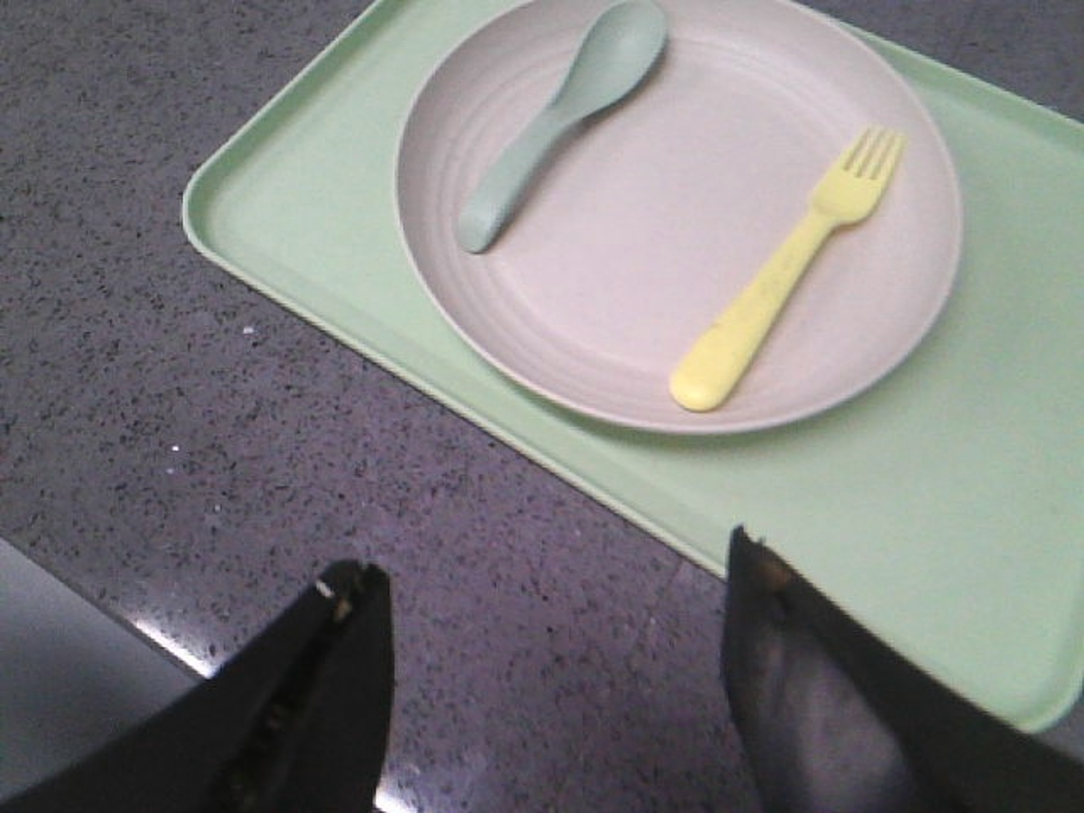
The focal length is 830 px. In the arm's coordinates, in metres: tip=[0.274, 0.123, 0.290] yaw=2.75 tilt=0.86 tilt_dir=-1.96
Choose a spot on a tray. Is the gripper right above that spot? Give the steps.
Tray: pixel (923, 500)
Spot straight below the gripper: (556, 746)
Gap right in the image ≈ 0.134 m
Gap up in the image ≈ 0.080 m
Image right, in the arm's axes = (cos(yaw), sin(yaw)) = (cos(2.75), sin(2.75)) = (-0.924, 0.382)
Image up, in the arm's axes = (-sin(yaw), cos(yaw)) = (-0.382, -0.924)
Move = gap right × image right + gap up × image up = 0.134 × (-0.924, 0.382) + 0.080 × (-0.382, -0.924) = (-0.154, -0.023) m
New position = tip + move = (0.274, 0.123) + (-0.154, -0.023) = (0.120, 0.100) m
Distance to move = √((-0.154)² + (-0.023)²) = 0.156 m
Lined up (within 0.02 m)? 0.156 ≥ 0.02, so no
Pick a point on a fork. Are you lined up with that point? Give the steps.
Fork: pixel (844, 199)
Spot straight below the gripper: (556, 746)
Gap right in the image ≈ 0.125 m
Gap up in the image ≈ 0.210 m
Image right, in the arm's axes = (cos(yaw), sin(yaw)) = (cos(2.75), sin(2.75)) = (-0.924, 0.382)
Image up, in the arm's axes = (-sin(yaw), cos(yaw)) = (-0.382, -0.924)
Move = gap right × image right + gap up × image up = 0.125 × (-0.924, 0.382) + 0.210 × (-0.382, -0.924) = (-0.196, -0.146) m
New position = tip + move = (0.274, 0.123) + (-0.196, -0.146) = (0.078, -0.023) m
Distance to move = √((-0.196)² + (-0.146)²) = 0.244 m
Lined up (within 0.02 m)? 0.244 ≥ 0.02, so no
